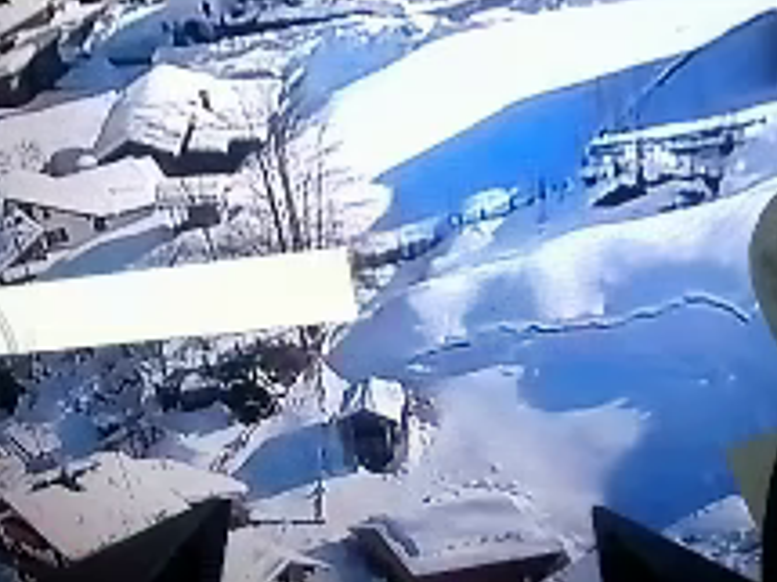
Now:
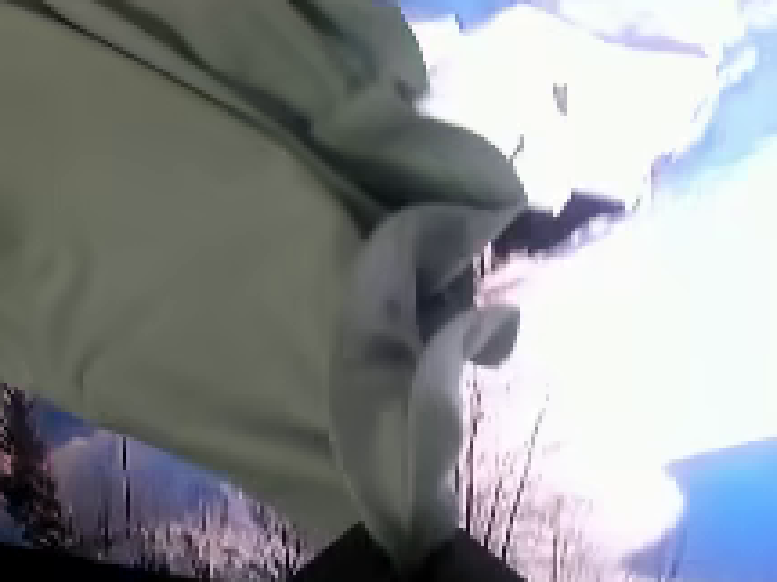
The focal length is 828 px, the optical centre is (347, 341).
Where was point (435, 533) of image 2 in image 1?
on the gripper
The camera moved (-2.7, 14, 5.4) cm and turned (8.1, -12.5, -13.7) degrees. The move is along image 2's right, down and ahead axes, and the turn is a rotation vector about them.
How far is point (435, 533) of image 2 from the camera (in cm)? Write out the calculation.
In image 1: it moves with the camera, so can't triangulate
Estimated depth ≈ 14.2 cm
